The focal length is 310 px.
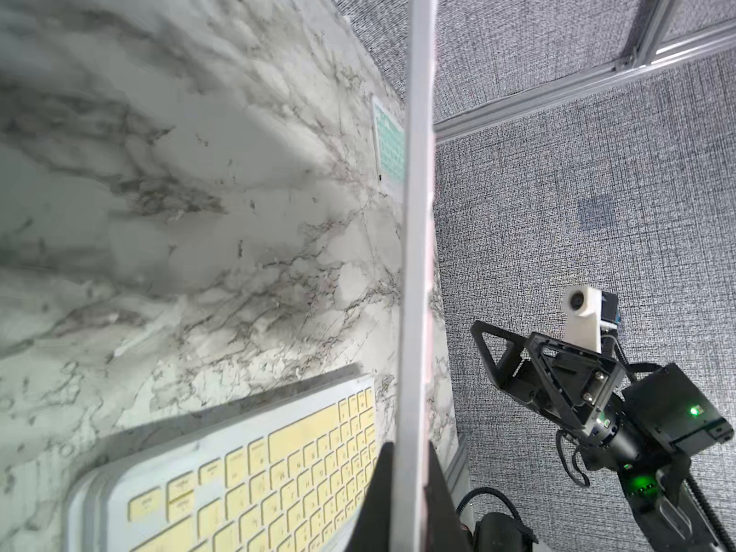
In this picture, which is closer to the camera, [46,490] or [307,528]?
[46,490]

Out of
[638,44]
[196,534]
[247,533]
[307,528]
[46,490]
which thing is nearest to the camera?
[46,490]

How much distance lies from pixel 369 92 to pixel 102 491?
522mm

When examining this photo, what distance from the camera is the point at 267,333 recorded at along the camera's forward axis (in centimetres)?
26.1

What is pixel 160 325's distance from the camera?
0.637 ft

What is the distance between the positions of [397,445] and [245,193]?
243mm

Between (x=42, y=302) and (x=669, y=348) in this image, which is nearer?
(x=42, y=302)

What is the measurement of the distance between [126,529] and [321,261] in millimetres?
230

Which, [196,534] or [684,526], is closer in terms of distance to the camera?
[196,534]

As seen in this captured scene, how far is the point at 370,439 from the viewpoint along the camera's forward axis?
0.336 metres

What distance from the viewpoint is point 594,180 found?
0.627 m

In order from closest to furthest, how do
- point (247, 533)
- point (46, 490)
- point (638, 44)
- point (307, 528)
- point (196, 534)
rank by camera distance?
point (46, 490) < point (196, 534) < point (247, 533) < point (307, 528) < point (638, 44)

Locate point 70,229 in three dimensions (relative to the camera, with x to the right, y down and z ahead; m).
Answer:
(-0.143, -0.021, 0.166)

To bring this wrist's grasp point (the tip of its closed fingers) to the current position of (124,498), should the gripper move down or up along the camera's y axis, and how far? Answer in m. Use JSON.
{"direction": "down", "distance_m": 0.043}

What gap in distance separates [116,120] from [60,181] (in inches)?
1.80

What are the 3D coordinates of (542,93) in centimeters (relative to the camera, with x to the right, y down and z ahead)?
(39.9, -39.0, 67.1)

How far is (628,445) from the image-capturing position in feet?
0.927

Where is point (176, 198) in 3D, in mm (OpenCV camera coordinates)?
(-121, -46, 212)

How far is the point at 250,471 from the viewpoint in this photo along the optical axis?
8.19 inches

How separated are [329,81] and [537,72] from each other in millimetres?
508

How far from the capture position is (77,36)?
0.592 ft

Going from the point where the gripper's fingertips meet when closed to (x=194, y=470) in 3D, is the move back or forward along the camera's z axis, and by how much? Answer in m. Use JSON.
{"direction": "forward", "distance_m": 0.086}

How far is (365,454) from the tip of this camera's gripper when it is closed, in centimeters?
25.8

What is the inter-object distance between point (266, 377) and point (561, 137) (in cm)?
76.0

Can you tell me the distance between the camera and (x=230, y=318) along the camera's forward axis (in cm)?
23.4

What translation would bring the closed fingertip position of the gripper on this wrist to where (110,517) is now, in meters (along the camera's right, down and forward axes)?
(-0.123, 0.048, 0.053)

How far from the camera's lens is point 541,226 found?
2.211 ft
